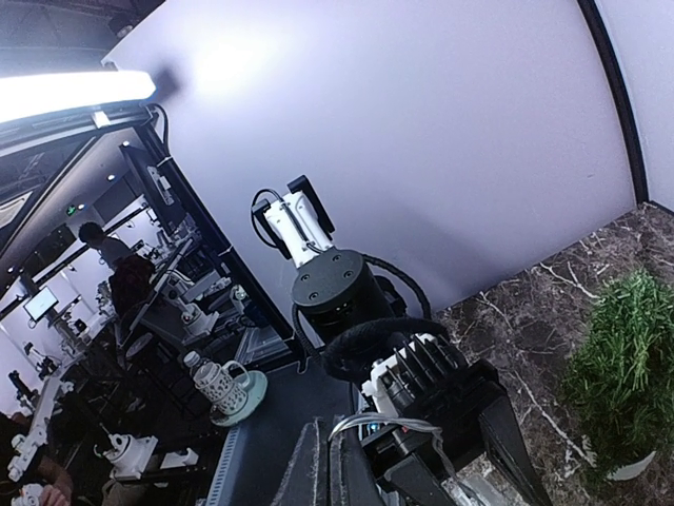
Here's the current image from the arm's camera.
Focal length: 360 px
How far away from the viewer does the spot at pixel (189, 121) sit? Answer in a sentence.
I'd say 71.6 centimetres.

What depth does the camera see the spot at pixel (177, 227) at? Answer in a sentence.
The depth is 79.2 centimetres.

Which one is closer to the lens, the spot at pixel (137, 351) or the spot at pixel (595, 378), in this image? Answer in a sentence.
The nearer one is the spot at pixel (595, 378).

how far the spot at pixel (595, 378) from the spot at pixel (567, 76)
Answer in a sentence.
I'd say 69.0 centimetres.

